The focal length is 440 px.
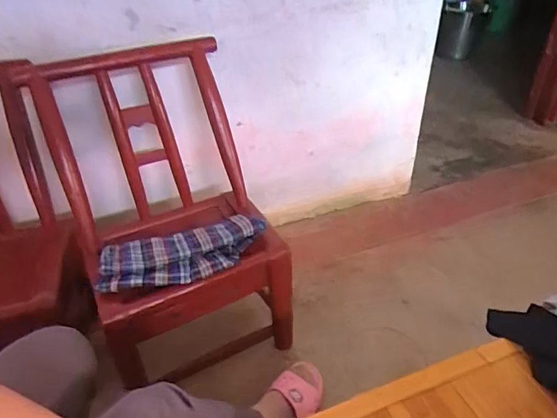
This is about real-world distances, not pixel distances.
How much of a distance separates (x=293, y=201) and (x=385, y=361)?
0.531 metres

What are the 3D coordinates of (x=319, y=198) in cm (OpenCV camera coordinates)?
(12.4, -3.3, 133.2)

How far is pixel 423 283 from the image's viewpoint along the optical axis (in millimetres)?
1125

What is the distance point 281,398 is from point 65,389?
46.2cm

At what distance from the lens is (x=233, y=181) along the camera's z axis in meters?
0.919

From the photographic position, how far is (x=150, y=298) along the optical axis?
0.746 m

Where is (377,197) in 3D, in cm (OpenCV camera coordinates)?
(32.0, -3.8, 141.2)

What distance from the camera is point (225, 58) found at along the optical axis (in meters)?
0.938

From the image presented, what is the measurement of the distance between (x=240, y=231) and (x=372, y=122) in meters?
0.654

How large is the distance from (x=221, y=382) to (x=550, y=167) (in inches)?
54.68

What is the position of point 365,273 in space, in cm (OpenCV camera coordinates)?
(22.9, 17.0, 115.4)

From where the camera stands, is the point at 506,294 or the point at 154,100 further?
the point at 506,294

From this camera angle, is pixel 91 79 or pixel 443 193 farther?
pixel 443 193

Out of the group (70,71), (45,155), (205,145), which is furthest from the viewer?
(205,145)

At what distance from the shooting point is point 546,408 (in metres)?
0.582

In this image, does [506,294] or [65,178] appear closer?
[65,178]

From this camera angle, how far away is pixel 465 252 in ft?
3.989

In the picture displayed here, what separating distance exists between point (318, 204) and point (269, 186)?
186 mm

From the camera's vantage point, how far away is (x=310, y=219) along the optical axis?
135.8 cm

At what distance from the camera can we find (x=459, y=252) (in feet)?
3.990

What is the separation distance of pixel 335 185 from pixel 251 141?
1.097ft

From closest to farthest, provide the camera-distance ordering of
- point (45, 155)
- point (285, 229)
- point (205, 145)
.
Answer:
point (45, 155), point (205, 145), point (285, 229)

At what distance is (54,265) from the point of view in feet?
2.918
